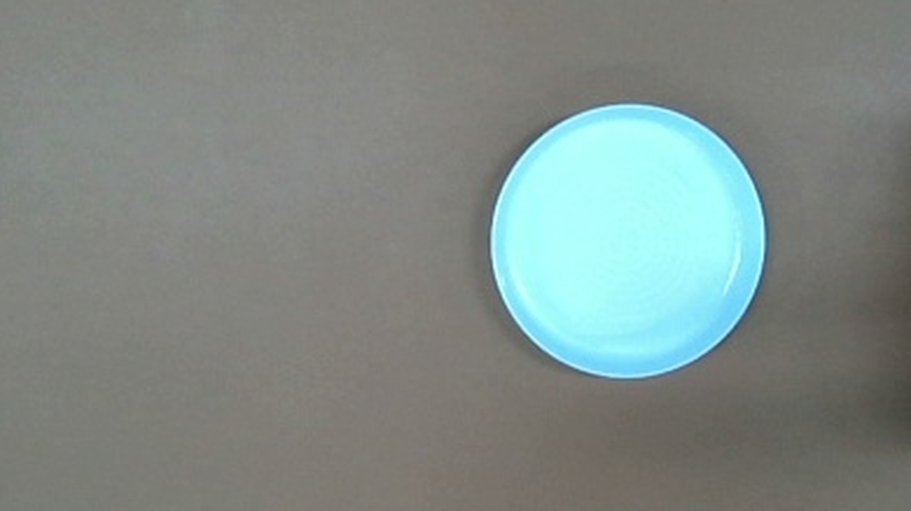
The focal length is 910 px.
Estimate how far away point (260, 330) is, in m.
0.63
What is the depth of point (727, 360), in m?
0.64
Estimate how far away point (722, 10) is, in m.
0.62
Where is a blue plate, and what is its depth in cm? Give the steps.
Pixel: (629, 225)
Endpoints: (491, 241), (765, 241)
Size in pixels = 765 − 491 = 274 px
True size ≈ 18.7 cm
Depth = focal length × true size / size in pixels = 910 × 18.7 / 274 = 62.1 cm
